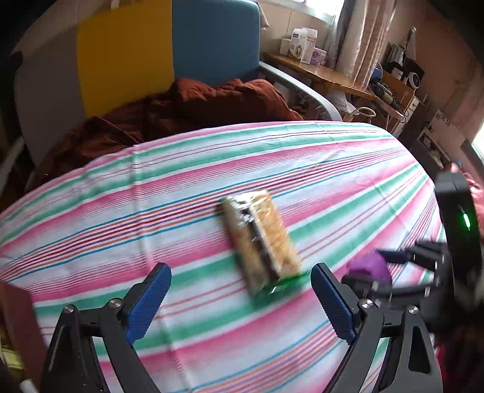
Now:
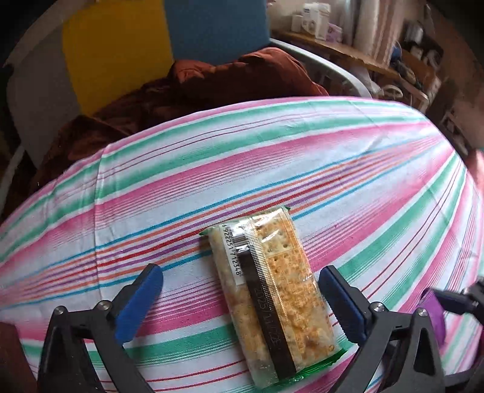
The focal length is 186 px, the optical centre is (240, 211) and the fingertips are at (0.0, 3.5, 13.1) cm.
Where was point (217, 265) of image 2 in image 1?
[229, 216]
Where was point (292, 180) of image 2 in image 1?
[270, 177]
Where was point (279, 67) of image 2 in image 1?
[265, 98]
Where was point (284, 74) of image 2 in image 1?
[269, 104]
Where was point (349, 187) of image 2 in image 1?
[307, 183]
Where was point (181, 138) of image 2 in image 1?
[197, 146]
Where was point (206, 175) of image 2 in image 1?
[216, 171]
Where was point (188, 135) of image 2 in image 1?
[201, 145]
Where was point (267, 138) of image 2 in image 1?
[255, 150]
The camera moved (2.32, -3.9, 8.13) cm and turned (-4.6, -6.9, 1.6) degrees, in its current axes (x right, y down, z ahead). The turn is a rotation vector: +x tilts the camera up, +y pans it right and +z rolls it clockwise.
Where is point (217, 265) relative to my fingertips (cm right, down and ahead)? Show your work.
Match in image 1: (229, 216)
Lens distortion: small
With the camera's turn undone = (229, 216) rotated by (4.6, 6.9, -1.6) degrees = (251, 201)
Disparity in y = 201 - 265 = -64 px
Pixels from centre = 201 - 211 = -10 px
Depth = (focal length * move down - pixels from centre * move ahead) / disparity = (186 * (-3.9) - (-10) * 8.13) / (-64) = (-725.4 - (-81.3)) / (-64) = -644.1 / (-64) = 10.1 cm
Right of the camera = (x - centre x) * depth / focal length = (217 - 240) * 10.1 / 186 = -1.2 cm
Down from the camera = (y - centre y) * depth / focal length = (265 - 211) * 10.1 / 186 = 2.9 cm
From the fingertips = (right, down, depth) - fingertips = (-1.2, 2.9, 10.1) - (0.0, 3.5, 13.1) = (-1.2, -0.6, -3.0) cm
Between the fingers? maybe
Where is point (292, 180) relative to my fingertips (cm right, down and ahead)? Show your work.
Match in image 1: (270, 177)
Lens distortion: small
With the camera's turn undone = (270, 177) rotated by (4.6, 6.9, -1.6) degrees = (293, 159)
Disparity in y = 159 - 180 = -21 px
Pixels from centre = 159 - 211 = -52 px
Depth = (focal length * move down - pixels from centre * move ahead) / disparity = (186 * (-3.9) - (-52) * 8.13) / (-21) = (-725.4 - (-422.76)) / (-21) = -302.64 / (-21) = 14.4 cm
Right of the camera ~ 4.2 cm
Down from the camera ~ -2.5 cm
From the fingertips = (right, down, depth) - fingertips = (4.2, -2.5, 14.4) - (0.0, 3.5, 13.1) = (4.2, -6.0, 1.3) cm
Between the fingers? no
